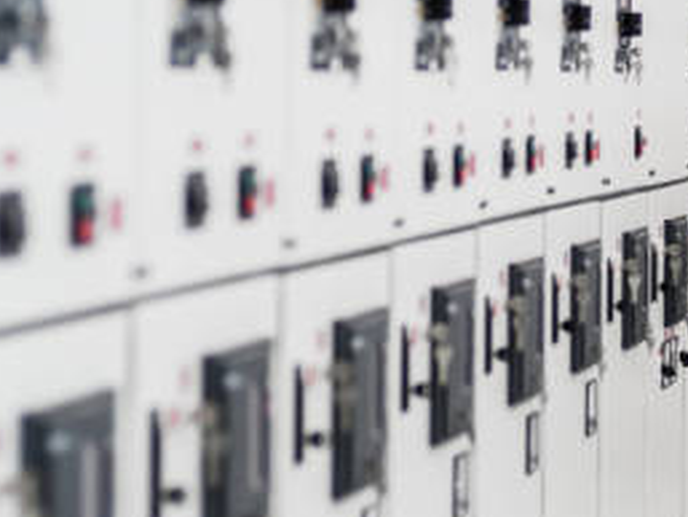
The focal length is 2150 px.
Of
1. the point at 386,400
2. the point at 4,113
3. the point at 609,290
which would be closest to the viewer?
the point at 4,113

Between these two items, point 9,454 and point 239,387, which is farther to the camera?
point 239,387

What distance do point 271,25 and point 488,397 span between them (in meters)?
1.35

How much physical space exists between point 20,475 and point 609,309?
2.94m

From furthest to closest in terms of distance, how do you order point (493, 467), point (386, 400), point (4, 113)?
point (493, 467) > point (386, 400) > point (4, 113)

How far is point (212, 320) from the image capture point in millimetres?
2873

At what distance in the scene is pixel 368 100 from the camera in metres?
3.40

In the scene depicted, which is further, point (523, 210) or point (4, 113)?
point (523, 210)

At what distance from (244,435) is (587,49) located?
217 centimetres

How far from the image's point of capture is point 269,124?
9.88 ft

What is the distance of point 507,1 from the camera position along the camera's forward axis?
415 centimetres

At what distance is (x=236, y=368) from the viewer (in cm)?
289

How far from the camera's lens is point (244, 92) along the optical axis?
9.62 feet

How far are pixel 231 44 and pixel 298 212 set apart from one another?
0.36 meters

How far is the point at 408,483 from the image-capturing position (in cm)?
370

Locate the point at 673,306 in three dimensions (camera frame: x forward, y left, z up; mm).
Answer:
(5782, -892, -130)

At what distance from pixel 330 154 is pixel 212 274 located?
46 cm

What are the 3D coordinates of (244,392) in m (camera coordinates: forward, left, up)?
(2.91, 0.13, -0.18)

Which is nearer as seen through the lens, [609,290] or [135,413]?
[135,413]

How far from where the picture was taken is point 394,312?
360 centimetres

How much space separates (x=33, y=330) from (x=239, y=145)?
24.3 inches

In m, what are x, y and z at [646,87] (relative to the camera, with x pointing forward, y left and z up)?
(5.44, -0.77, 0.43)

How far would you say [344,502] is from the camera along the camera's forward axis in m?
3.40
